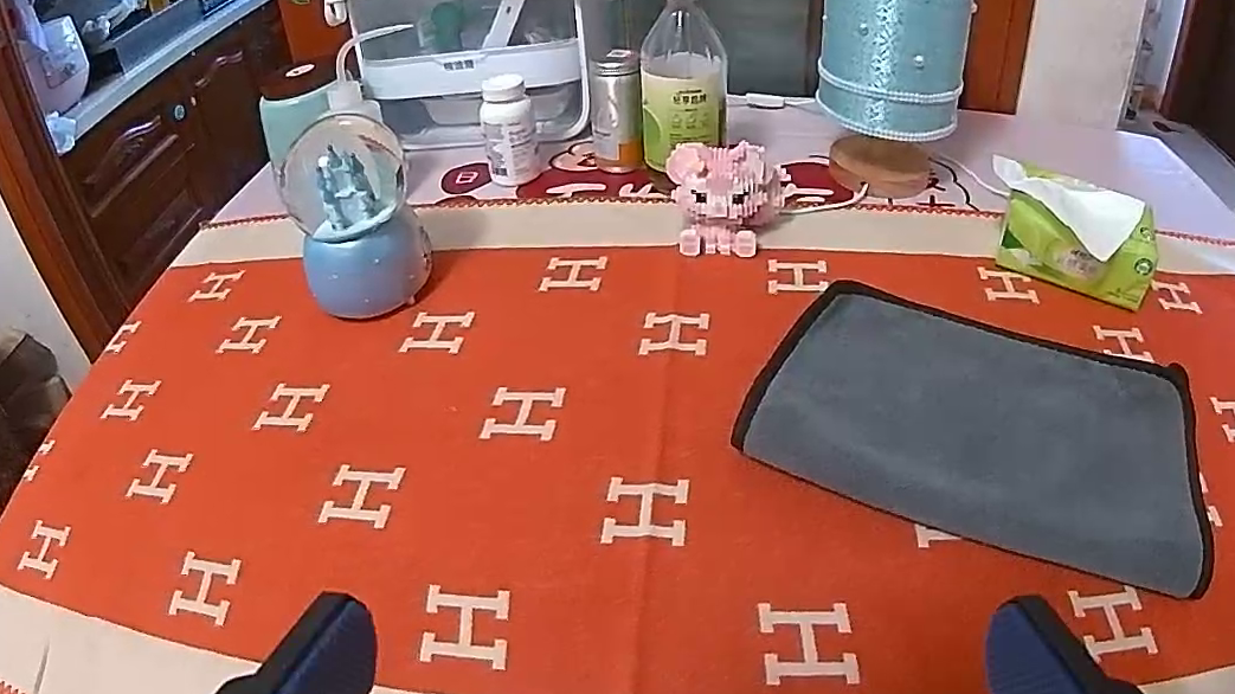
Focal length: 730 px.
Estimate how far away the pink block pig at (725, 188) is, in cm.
58.8
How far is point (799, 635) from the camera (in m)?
0.347
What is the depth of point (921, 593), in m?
0.360
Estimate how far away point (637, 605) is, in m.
0.362
